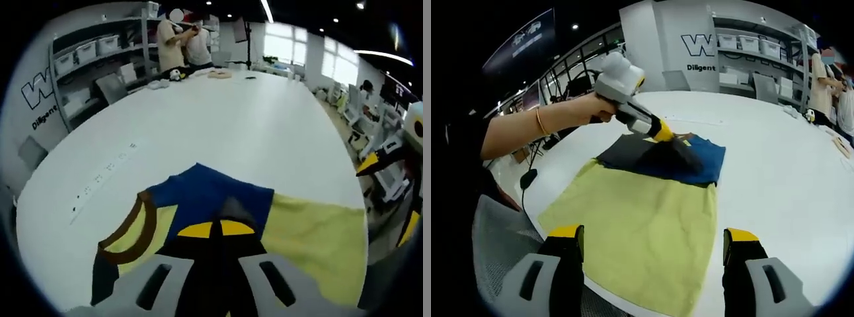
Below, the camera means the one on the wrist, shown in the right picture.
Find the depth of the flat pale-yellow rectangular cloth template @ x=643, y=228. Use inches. 8.5 in
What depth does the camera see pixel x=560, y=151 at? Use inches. 20.1 in
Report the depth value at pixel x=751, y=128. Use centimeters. 40.6 cm
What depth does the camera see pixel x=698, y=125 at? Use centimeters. 46.8 cm
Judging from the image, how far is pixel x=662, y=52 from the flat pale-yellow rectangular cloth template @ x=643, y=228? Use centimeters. 271.4 cm
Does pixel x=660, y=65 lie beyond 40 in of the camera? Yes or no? yes
